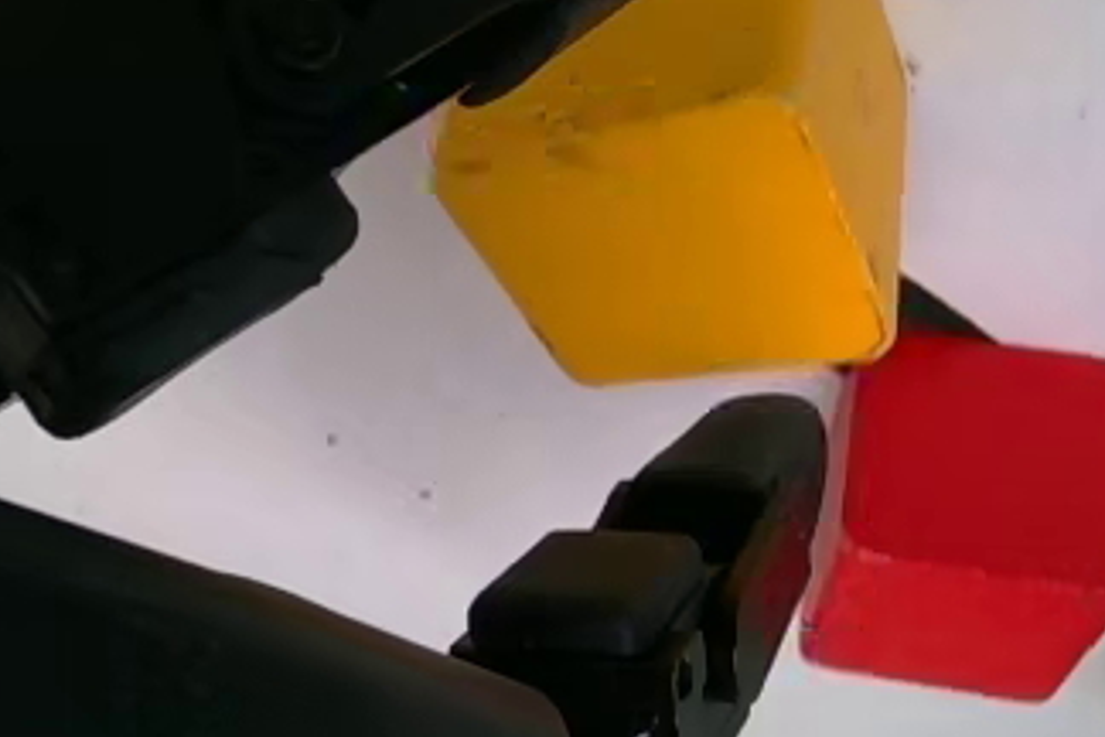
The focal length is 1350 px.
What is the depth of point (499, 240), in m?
0.169
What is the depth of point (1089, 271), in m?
0.224
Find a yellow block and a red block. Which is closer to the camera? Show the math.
Yellow block: pixel (683, 196), depth ≈ 15.5 cm
Red block: pixel (987, 554), depth ≈ 21.6 cm
Comparison: 15.5 < 21.6
Closer to the camera: yellow block
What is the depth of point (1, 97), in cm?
8.0
